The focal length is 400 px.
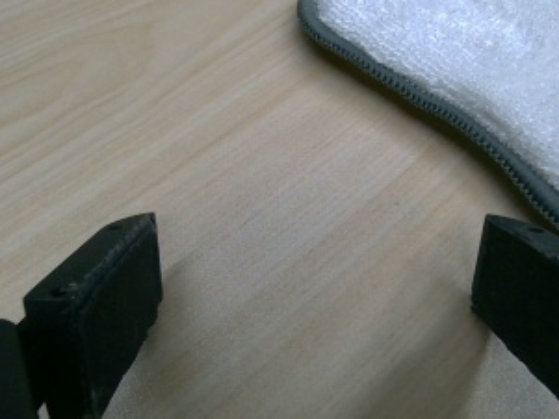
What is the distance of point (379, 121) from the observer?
131 millimetres

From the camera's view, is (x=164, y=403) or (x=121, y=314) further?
(x=164, y=403)

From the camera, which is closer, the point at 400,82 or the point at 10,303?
the point at 10,303

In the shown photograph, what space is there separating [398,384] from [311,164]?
2.56 inches

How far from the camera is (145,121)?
0.131 metres

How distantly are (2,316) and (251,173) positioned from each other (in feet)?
0.247

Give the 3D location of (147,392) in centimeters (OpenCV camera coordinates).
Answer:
(-3.1, 4.3, 9.4)

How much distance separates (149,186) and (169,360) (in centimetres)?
5.0

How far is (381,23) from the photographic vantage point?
0.132m

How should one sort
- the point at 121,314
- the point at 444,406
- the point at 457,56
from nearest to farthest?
the point at 121,314 → the point at 444,406 → the point at 457,56

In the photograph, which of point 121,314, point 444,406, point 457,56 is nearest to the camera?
point 121,314

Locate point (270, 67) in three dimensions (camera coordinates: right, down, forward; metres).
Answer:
(-0.003, -0.050, 0.143)

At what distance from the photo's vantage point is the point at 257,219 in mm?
115

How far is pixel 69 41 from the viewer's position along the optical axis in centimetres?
15.0

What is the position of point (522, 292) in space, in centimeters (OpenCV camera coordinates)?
(4.6, 1.6, 7.5)

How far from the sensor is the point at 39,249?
11.0 cm

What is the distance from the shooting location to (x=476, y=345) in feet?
0.322

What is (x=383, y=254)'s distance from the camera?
110mm

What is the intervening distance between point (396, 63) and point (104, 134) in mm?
96

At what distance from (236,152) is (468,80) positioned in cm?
7.4

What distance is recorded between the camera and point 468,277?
0.107 m

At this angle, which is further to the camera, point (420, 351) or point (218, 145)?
point (218, 145)
